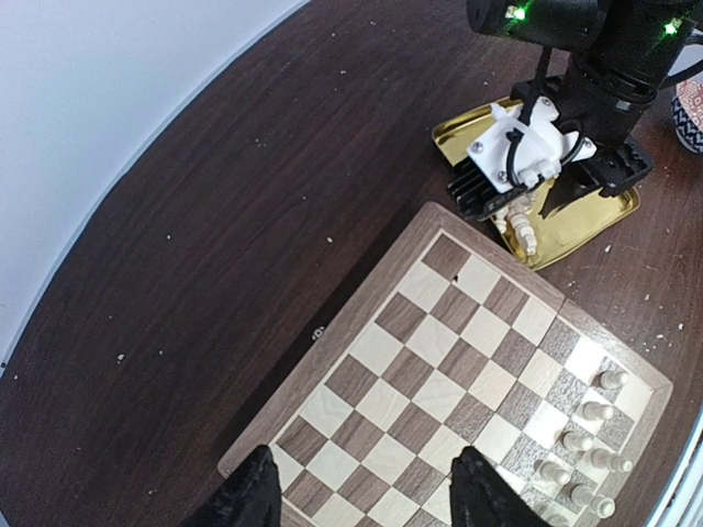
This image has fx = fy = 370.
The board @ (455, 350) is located 0.19 m from the end effector's fingertips.
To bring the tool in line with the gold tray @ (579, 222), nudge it right.
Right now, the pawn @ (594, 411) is 0.24 m from the gripper tips.
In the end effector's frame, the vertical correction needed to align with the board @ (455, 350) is 0.08 m down.
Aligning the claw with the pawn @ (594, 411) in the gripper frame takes 0.18 m right and 0.11 m down.
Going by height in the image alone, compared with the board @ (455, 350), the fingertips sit lower.
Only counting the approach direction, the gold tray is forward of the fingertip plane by 0.25 m.
